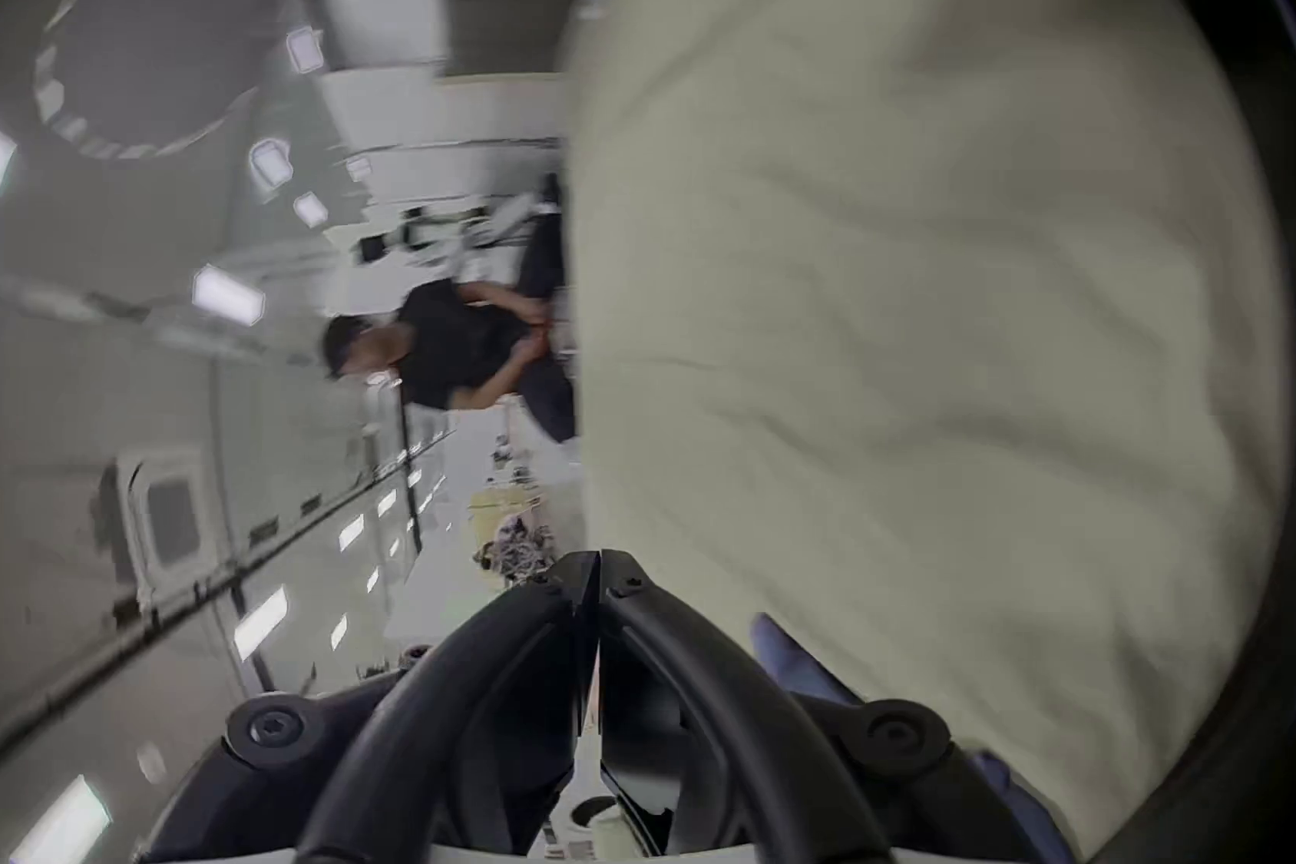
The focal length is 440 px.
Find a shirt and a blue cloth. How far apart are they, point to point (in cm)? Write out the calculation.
Shirt: pixel (463, 343), depth ≈ 154.1 cm
Blue cloth: pixel (785, 659), depth ≈ 25.8 cm
Offset across the image ≈ 69.0 cm
Depth offset = 154.1 − 25.8 = 128.3 cm
Total distance = √(offset across the image² + depth offset²) = √(69.0² + 128.3²) = 145.7 cm
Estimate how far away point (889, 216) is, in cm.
17.5
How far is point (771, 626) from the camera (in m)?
0.29
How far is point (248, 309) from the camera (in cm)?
389.9
